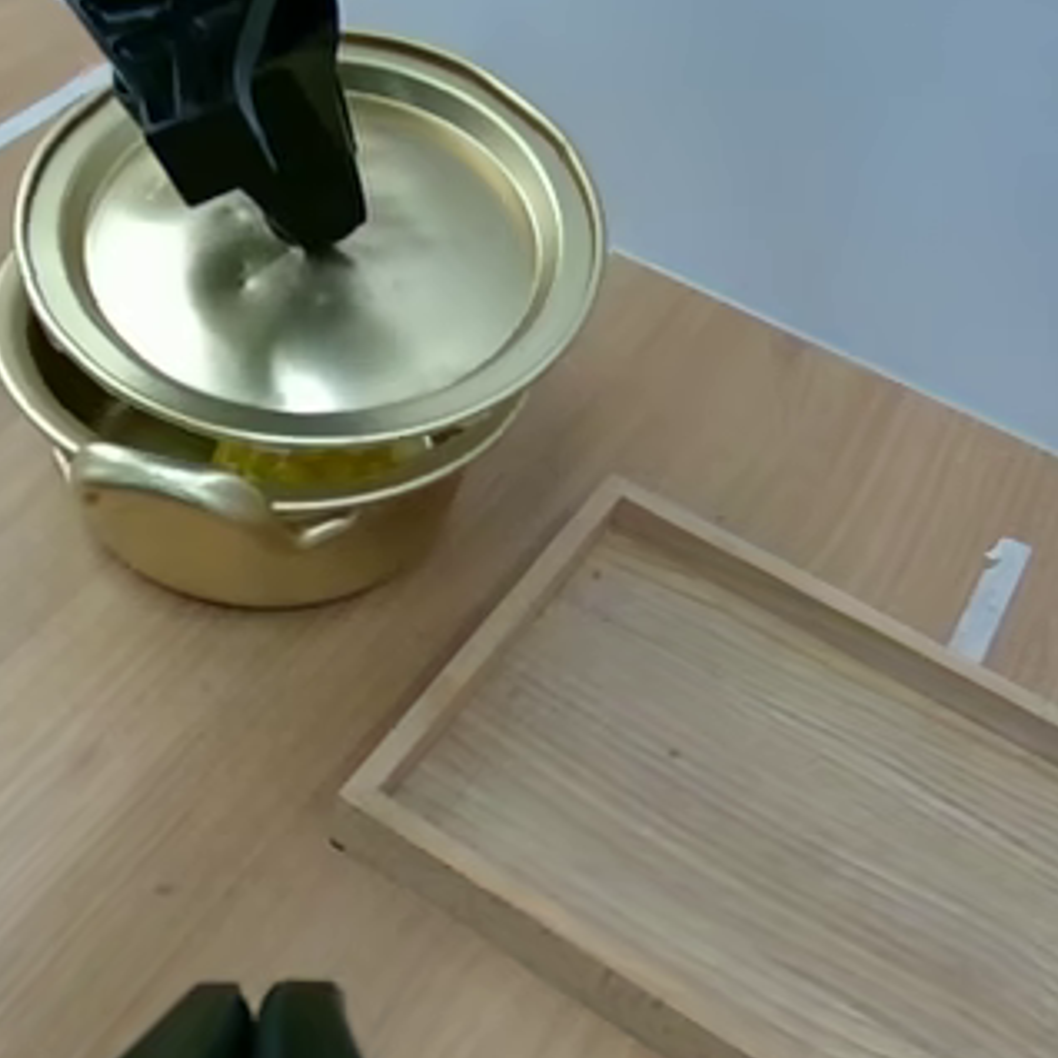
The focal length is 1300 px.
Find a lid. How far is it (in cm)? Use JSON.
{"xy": [394, 334], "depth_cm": 35.5}
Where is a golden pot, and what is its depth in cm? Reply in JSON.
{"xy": [261, 410], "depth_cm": 33.9}
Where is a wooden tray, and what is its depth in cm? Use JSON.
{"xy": [1039, 983], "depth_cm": 35.2}
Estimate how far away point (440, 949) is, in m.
0.348
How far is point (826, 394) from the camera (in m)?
0.507
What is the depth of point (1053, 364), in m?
0.478
